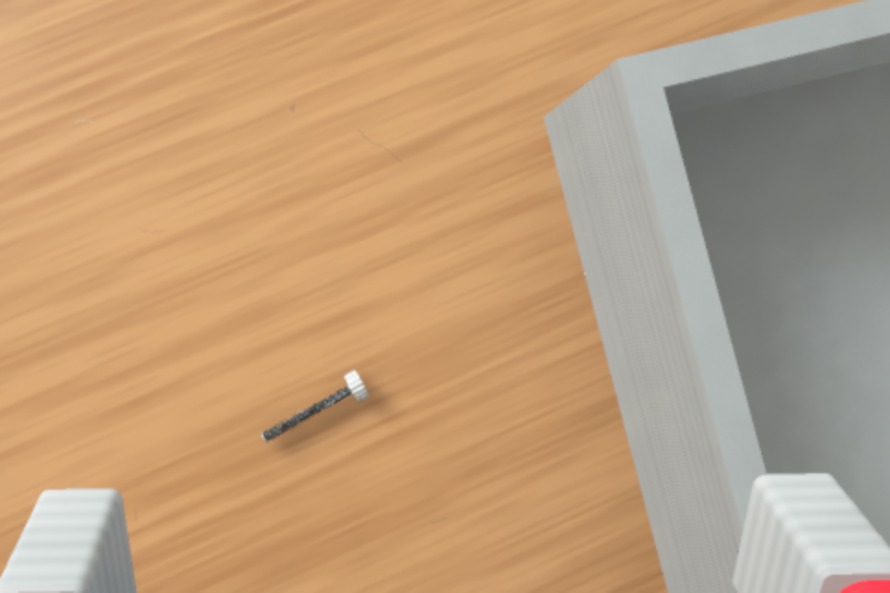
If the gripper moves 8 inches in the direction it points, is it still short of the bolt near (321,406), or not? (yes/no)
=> No
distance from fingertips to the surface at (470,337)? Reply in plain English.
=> Right now, the surface at (470,337) is 4.2 inches from the gripper tips.
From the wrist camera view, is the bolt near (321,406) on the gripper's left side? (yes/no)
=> Yes
